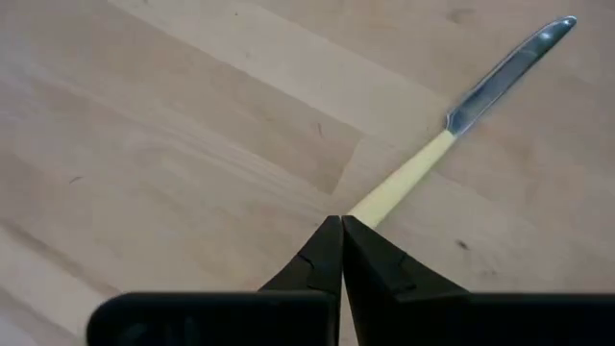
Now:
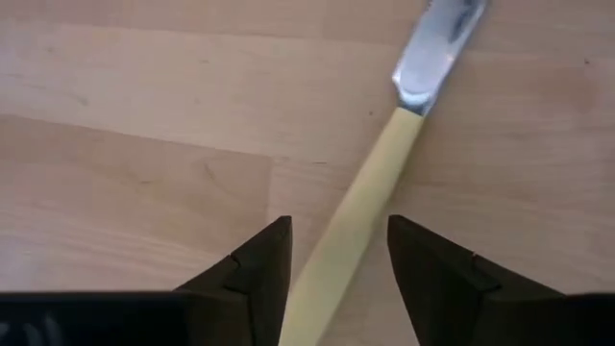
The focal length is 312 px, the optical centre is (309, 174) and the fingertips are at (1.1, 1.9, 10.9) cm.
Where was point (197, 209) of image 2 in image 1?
[302, 149]
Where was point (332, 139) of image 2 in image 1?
[401, 135]
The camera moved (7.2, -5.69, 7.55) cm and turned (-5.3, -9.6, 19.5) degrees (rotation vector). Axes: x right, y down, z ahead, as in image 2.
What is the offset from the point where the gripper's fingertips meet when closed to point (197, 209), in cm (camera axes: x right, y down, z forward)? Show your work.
Match in image 1: (302, 149)
Lens distortion: small
With the camera's turn undone = (302, 149) rotated by (5.3, 9.6, -19.5) degrees = (341, 115)
Shift in x = 341 − 197 = 144 px
Pixels from centre = 341 − 309 = 32 px
Depth = (focal length × move right − pixels from centre × move ahead) / shift = (312 × 7.2 − 32 × 7.55) / 144 = (2246.4 − 241.6) / 144 = 2004.8 / 144 = 13.9 cm
Right of the camera = (x − centre x) × depth / focal length = (197 − 309) × 13.9 / 312 = -5.0 cm
Down from the camera = (y − centre y) × depth / focal length = (209 − 174) × 13.9 / 312 = 1.6 cm
From the fingertips = (right, down, depth) − fingertips = (-5.0, 1.6, 13.9) − (1.1, 1.9, 10.9) = (-6.1, -0.3, 3.0) cm
Between the fingers? no
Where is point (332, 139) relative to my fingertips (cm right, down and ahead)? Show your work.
Match in image 1: (401, 135)
Lens distortion: small
With the camera's turn undone = (401, 135) rotated by (5.3, 9.6, -19.5) degrees = (437, 62)
Shift in x = 437 − 332 = 105 px
Pixels from centre = 437 − 309 = 128 px
Depth = (focal length × move right − pixels from centre × move ahead) / shift = (312 × 7.2 − 128 × 7.55) / 105 = (2246.4 − 966.4) / 105 = 1280 / 105 = 12.2 cm
Right of the camera = (x − centre x) × depth / focal length = (332 − 309) × 12.2 / 312 = 0.9 cm
Down from the camera = (y − centre y) × depth / focal length = (139 − 174) × 12.2 / 312 = -1.4 cm
From the fingertips = (right, down, depth) − fingertips = (0.9, -1.4, 12.2) − (1.1, 1.9, 10.9) = (-0.2, -3.3, 1.3) cm
Between the fingers? no
